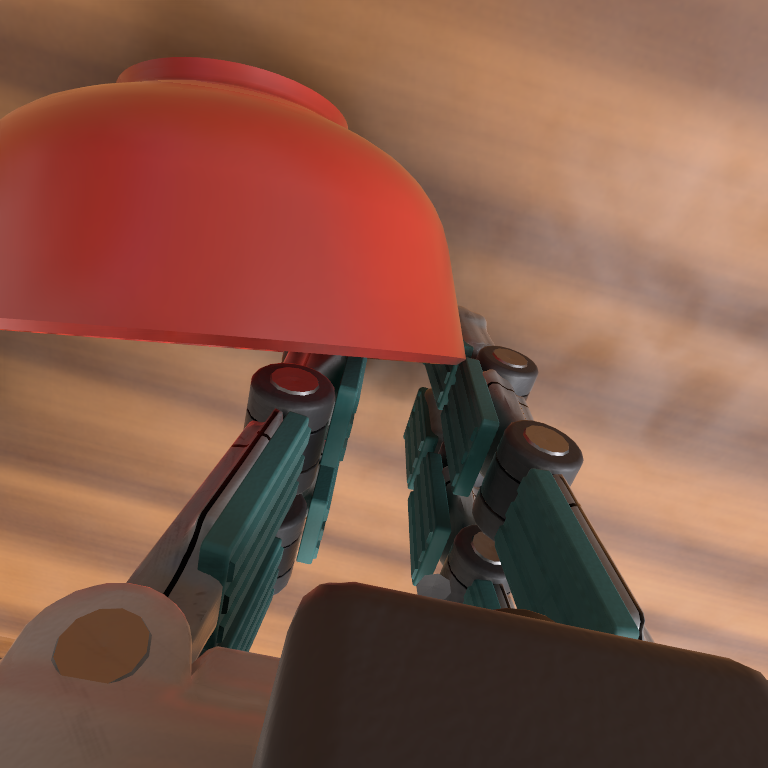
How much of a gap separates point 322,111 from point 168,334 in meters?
0.063

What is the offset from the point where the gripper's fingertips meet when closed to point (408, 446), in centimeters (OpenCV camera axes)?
(0.5, 1.5, 1.5)

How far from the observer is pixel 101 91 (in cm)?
8.2

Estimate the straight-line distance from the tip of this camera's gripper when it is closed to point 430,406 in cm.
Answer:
1.5

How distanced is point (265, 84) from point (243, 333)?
0.184 feet

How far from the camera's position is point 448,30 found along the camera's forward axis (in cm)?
14.1

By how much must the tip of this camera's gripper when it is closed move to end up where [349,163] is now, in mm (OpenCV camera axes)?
(-8, -39, -63)

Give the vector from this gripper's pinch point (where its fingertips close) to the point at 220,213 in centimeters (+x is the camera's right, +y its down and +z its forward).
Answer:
(-2.5, -2.7, -7.4)

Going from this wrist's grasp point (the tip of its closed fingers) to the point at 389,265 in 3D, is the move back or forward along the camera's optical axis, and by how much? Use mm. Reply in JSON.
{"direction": "back", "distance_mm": 61}

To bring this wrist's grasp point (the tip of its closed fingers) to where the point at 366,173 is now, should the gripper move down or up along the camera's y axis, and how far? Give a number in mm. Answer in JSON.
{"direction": "up", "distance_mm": 38}

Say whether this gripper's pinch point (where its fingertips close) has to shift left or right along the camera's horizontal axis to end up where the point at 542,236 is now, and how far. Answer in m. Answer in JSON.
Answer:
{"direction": "right", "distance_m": 0.045}

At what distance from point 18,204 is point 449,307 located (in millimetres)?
70

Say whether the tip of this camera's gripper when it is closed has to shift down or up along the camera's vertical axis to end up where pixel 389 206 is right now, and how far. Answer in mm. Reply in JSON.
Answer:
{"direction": "up", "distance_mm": 33}

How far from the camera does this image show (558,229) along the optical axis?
0.163 m

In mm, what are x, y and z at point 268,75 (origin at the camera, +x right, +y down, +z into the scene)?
(-21, -57, 101)

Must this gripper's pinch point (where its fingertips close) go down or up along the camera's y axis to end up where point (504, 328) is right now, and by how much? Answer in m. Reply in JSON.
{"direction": "up", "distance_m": 0.022}

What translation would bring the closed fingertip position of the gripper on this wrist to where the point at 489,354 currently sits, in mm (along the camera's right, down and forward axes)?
(23, -11, -20)

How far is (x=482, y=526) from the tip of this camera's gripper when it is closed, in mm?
53

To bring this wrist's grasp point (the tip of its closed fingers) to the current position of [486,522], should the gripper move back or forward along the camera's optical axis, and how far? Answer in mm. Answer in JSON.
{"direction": "back", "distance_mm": 45}

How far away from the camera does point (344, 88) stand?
0.148 metres
